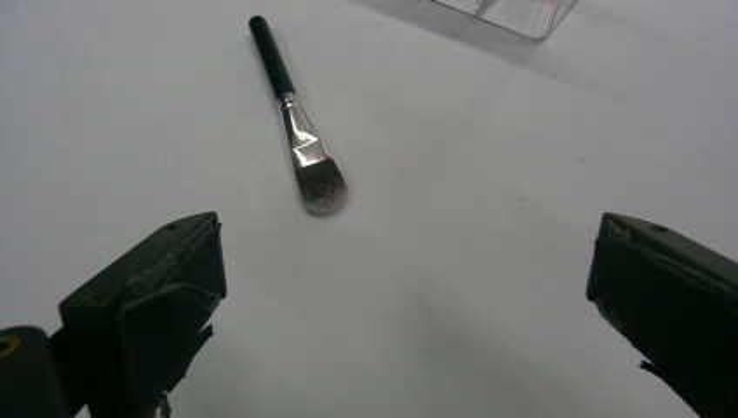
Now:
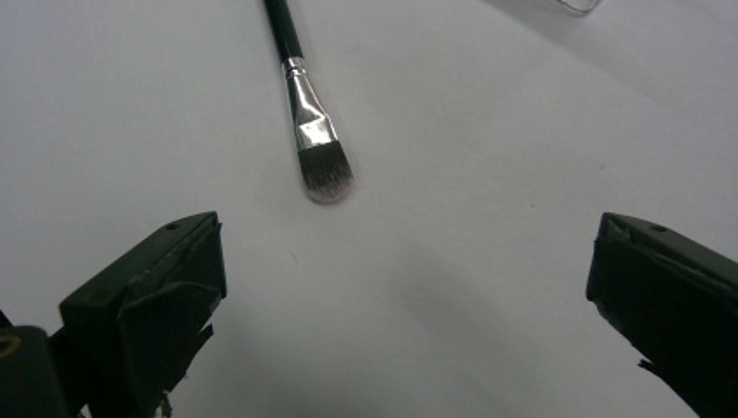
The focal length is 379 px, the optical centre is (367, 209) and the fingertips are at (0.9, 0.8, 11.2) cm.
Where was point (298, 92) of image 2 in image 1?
[292, 121]
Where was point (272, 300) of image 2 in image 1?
[274, 309]
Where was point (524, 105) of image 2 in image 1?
[500, 116]
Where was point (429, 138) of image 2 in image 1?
[415, 150]
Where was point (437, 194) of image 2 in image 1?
[428, 197]
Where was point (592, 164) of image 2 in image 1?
[571, 159]
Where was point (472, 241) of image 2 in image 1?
[466, 237]
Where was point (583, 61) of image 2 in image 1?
[547, 78]
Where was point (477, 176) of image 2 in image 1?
[464, 179]
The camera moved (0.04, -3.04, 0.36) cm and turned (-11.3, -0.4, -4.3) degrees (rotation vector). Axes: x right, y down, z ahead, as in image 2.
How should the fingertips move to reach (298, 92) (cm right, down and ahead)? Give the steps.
Same point in image 1: (292, 121)
Lens distortion: small
Without the rotation = (292, 121) rotated by (11.3, 0.4, 4.3) degrees = (300, 32)
Shift in y = 32 − 92 = -60 px
Pixels from centre = 32 − 209 = -177 px
Depth = (focal length × move down − pixels from centre × move ahead) / shift = (379 × (-3.04) − (-177) × 0.36) / (-60) = (-1152.16 − (-63.72)) / (-60) = -1088.44 / (-60) = 18.1 cm
Right of the camera = (x − centre x) × depth / focal length = (298 − 367) × 18.1 / 379 = -3.3 cm
Down from the camera = (y − centre y) × depth / focal length = (92 − 209) × 18.1 / 379 = -5.6 cm
Offset = (right, down, depth) − fingertips = (-3.3, -5.6, 18.1) − (0.9, 0.8, 11.2) = (-4.2, -6.4, 6.9) cm
Between the fingers? no
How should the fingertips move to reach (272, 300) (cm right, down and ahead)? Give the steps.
Same point in image 1: (274, 309)
Lens distortion: small
Without the rotation = (274, 309) rotated by (11.3, 0.4, 4.3) degrees = (275, 225)
Shift in y = 225 − 300 = -75 px
Pixels from centre = 225 − 209 = 16 px
Depth = (focal length × move down − pixels from centre × move ahead) / shift = (379 × (-3.04) − 16 × 0.36) / (-75) = (-1152.16 − 5.76) / (-75) = -1157.92 / (-75) = 15.4 cm
Right of the camera = (x − centre x) × depth / focal length = (272 − 367) × 15.4 / 379 = -3.9 cm
Down from the camera = (y − centre y) × depth / focal length = (300 − 209) × 15.4 / 379 = 3.7 cm
Offset = (right, down, depth) − fingertips = (-3.9, 3.7, 15.4) − (0.9, 0.8, 11.2) = (-4.8, 2.9, 4.2) cm
Between the fingers? no
